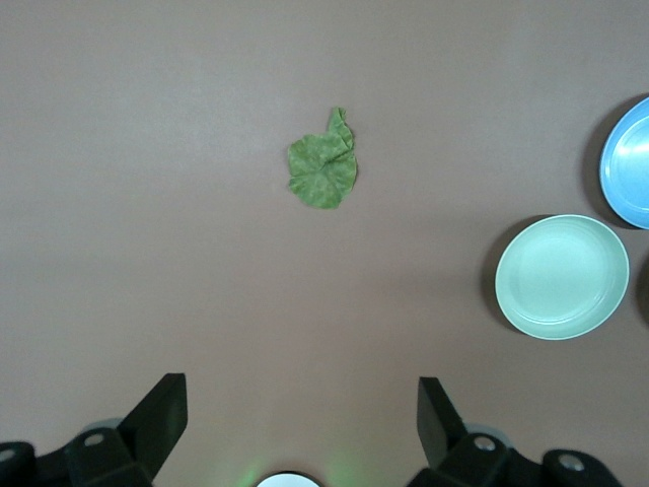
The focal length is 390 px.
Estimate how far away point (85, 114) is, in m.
0.594
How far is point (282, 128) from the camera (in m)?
0.587
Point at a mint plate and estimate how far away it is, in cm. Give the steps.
Pixel: (563, 277)
Edges: (495, 276), (629, 276)
Apparent size = 629 − 495 = 134 px
Physical size ≈ 19.7 cm
Distance from the camera = focal length × physical size / apparent size = 390 × 19.7 / 134 = 57.3 cm
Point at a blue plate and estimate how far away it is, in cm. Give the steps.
Pixel: (631, 172)
Edges: (624, 115), (624, 220)
Apparent size = 220 − 115 = 105 px
Physical size ≈ 14.9 cm
Distance from the camera = focal length × physical size / apparent size = 390 × 14.9 / 105 = 55.3 cm
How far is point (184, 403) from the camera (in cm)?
15.0
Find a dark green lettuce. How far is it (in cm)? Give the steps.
Pixel: (322, 170)
Edges: (288, 161), (355, 156)
Apparent size = √((355 − 288)² + (161 − 156)²) = 67 px
Physical size ≈ 10.0 cm
Distance from the camera = focal length × physical size / apparent size = 390 × 10.0 / 67 = 58.2 cm
